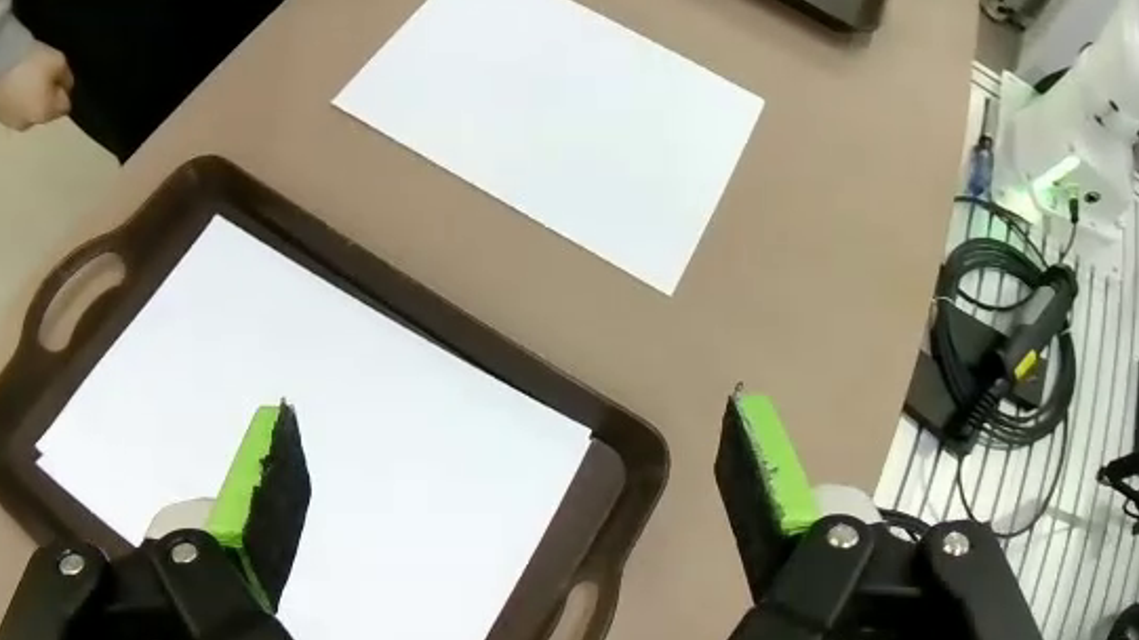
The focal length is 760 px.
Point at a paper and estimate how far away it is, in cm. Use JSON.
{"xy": [601, 133], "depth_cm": 59.2}
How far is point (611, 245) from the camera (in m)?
0.544
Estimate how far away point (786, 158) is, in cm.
60.1
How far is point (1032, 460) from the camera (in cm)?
62.9
